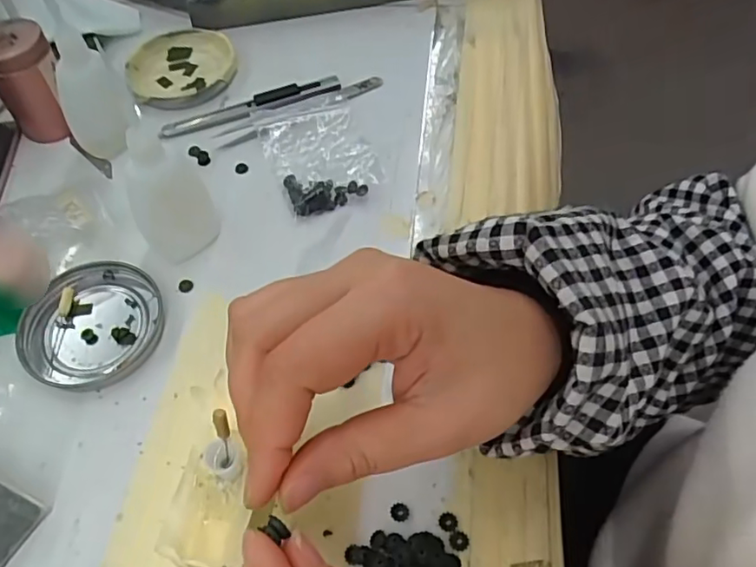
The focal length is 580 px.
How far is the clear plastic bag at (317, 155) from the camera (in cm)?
37.2
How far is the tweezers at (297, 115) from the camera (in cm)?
39.5
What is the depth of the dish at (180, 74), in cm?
42.8
